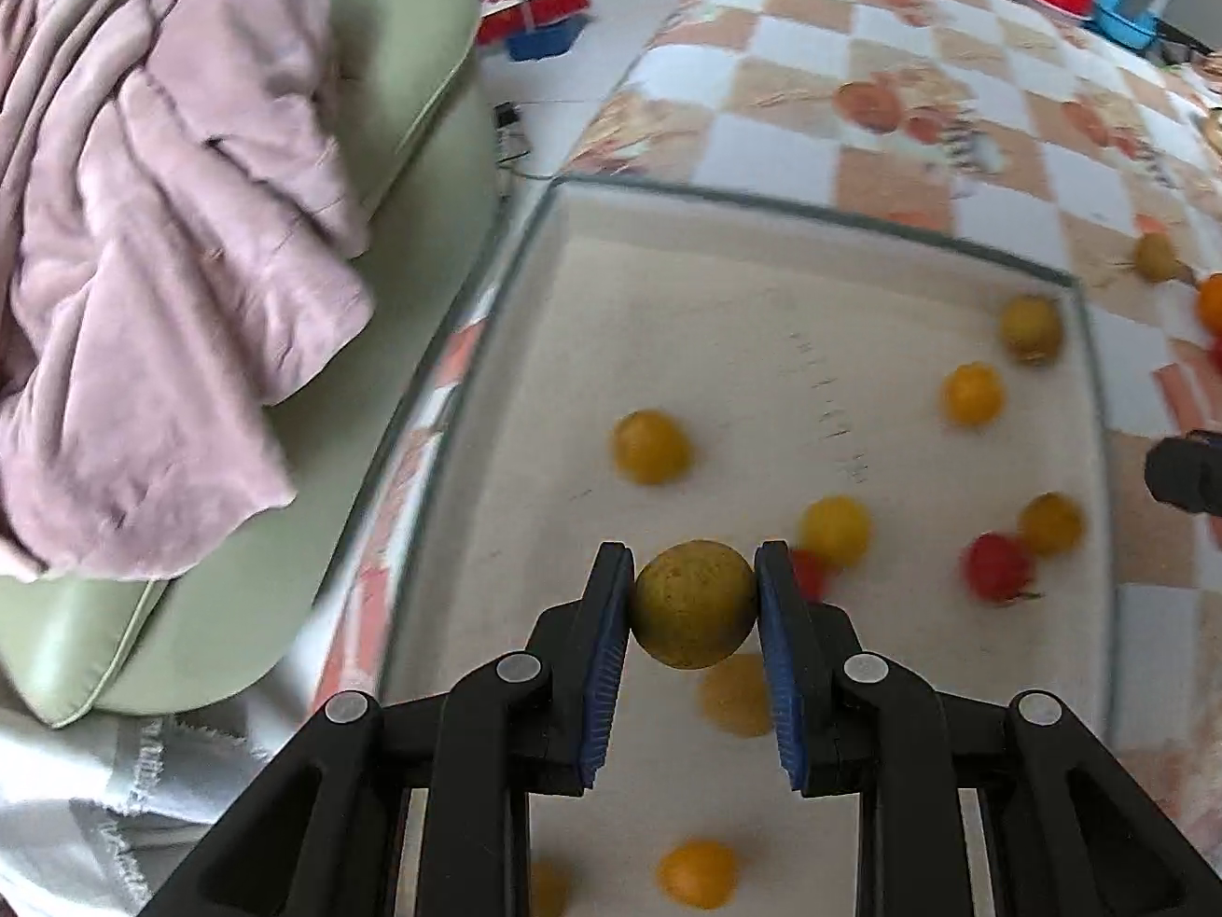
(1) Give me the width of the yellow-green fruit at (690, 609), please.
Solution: A gripper closing on the yellow-green fruit at (690, 609) needs an opening of about 0.028 metres.
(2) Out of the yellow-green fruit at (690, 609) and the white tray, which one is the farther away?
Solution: Between the white tray and the yellow-green fruit at (690, 609), the one that lies farther from the camera is the white tray.
